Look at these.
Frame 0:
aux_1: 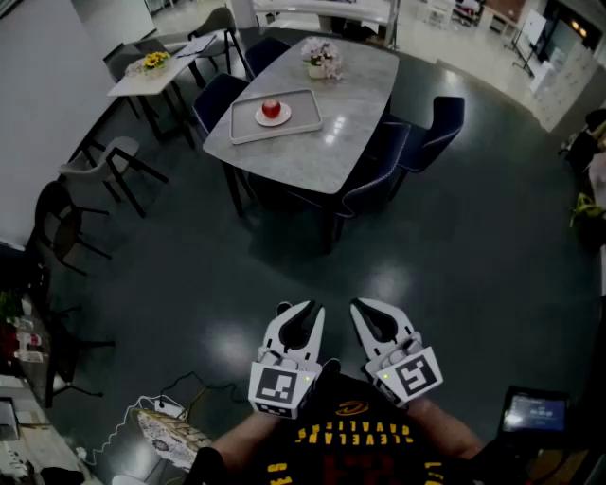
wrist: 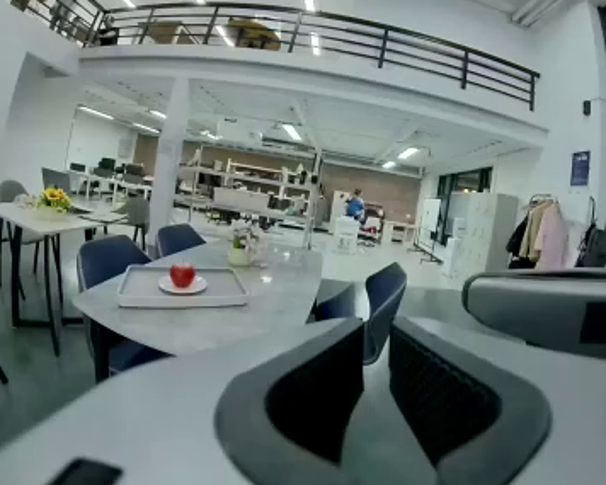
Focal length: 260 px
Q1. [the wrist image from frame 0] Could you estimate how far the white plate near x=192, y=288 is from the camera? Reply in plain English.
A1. The white plate near x=192, y=288 lies at roughly 2.7 feet from the camera.

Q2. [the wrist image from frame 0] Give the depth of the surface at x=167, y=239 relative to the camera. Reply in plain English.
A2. The estimated depth of the surface at x=167, y=239 from the camera is 4.2 feet.

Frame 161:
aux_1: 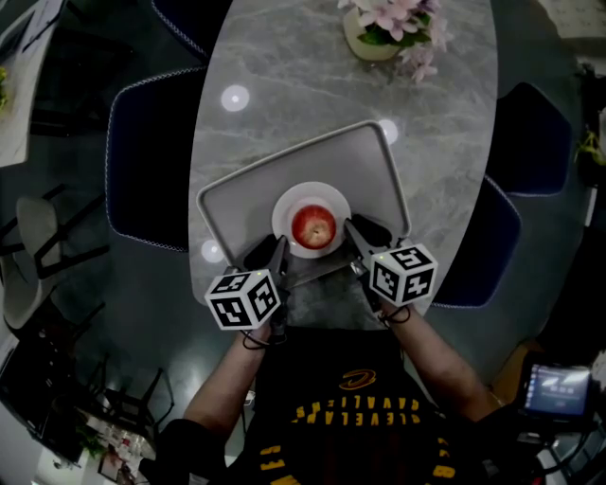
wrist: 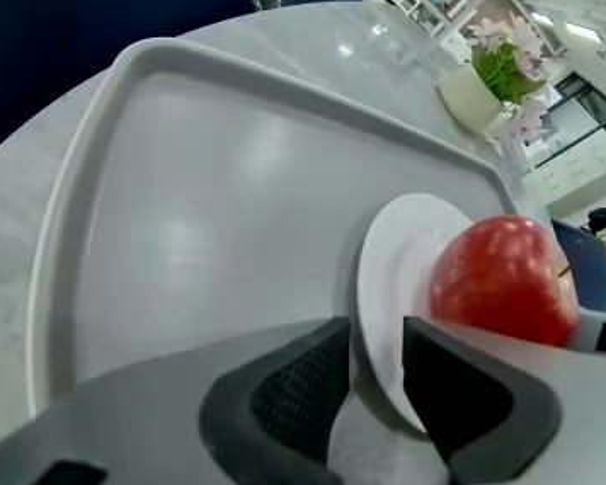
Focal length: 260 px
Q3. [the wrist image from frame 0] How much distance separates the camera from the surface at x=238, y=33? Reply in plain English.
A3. Relative to the camera, the surface at x=238, y=33 sits at a depth of 10.2 feet.

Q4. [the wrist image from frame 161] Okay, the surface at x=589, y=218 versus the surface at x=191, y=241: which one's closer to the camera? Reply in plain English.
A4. In the comparison between the surface at x=589, y=218 and the surface at x=191, y=241, the closer to the camera is the surface at x=191, y=241.

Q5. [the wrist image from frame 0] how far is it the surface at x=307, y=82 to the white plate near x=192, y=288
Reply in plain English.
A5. The distance separating the surface at x=307, y=82 and the white plate near x=192, y=288 is roughly 9.7 feet.

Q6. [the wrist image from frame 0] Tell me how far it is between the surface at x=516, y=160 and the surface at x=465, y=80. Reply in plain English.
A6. A string stretched from the surface at x=516, y=160 to the surface at x=465, y=80 would measure 5.7 feet.

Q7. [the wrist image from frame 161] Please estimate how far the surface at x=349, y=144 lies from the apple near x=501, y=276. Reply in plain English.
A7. The 3D distance between the surface at x=349, y=144 and the apple near x=501, y=276 comes to 0.5 feet.

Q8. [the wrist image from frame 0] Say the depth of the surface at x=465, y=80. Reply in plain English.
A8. Seen from the camera, the surface at x=465, y=80 lies at a depth of 9.0 feet.

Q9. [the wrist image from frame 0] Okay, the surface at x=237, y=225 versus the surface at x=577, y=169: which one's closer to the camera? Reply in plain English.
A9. When the surface at x=237, y=225 and the surface at x=577, y=169 are compared by distance to the camera, the closer is the surface at x=237, y=225.

